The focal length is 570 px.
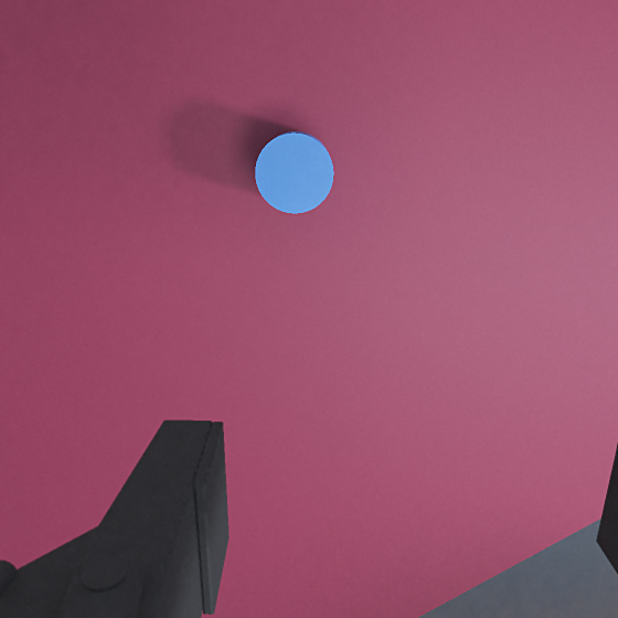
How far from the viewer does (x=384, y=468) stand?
1.060 feet

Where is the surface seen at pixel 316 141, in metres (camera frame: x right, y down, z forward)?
(0.003, -0.070, 0.239)

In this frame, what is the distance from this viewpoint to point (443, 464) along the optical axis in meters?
0.32

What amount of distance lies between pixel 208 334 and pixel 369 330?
0.08 m

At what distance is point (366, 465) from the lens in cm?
32.2

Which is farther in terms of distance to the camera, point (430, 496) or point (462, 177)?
point (430, 496)

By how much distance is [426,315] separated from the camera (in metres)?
0.29

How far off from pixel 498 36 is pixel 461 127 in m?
0.04

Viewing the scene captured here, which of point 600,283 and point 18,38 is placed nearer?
point 18,38

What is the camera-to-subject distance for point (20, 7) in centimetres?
24.7

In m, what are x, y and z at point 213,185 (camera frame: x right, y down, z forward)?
(-0.046, -0.059, 0.272)

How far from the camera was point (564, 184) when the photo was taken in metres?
0.27

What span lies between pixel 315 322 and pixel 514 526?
0.576ft

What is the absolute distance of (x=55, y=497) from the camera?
0.33 meters

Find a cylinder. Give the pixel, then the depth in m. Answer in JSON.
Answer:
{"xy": [294, 172], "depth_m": 0.243}

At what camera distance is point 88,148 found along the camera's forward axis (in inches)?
10.47

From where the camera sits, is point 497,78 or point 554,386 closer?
point 497,78

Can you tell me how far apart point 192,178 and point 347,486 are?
190 mm
